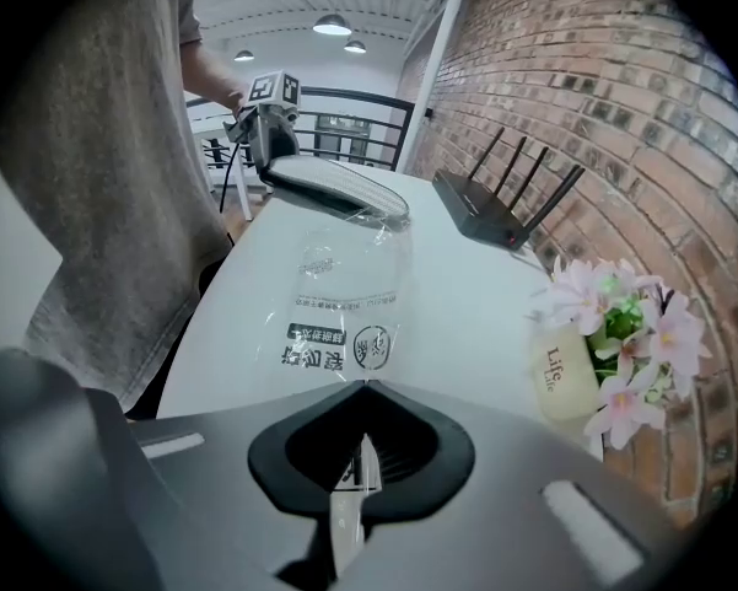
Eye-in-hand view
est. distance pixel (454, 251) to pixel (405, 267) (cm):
11.1
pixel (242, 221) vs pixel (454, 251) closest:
pixel (454, 251)
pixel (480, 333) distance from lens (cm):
20.8
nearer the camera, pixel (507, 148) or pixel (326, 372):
pixel (326, 372)
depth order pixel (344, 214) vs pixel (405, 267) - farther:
pixel (344, 214)
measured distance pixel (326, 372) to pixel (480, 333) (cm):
18.6
